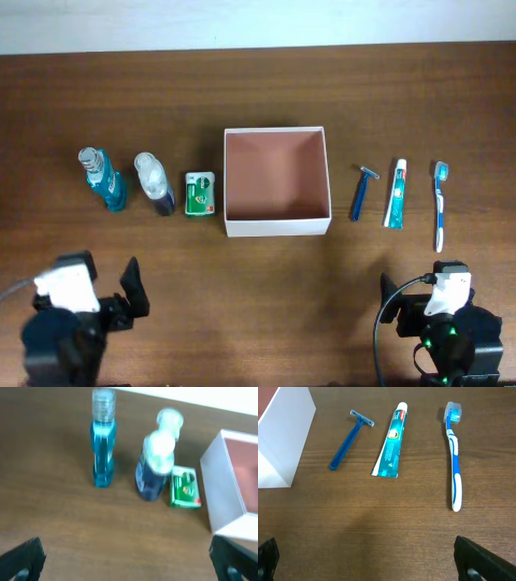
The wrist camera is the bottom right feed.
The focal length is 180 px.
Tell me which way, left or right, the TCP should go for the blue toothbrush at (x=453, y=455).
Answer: right
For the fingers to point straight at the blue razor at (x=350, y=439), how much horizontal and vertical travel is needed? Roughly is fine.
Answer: left: 20 millimeters / up: 19 millimeters
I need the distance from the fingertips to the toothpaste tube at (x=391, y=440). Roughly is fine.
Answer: 193 millimeters
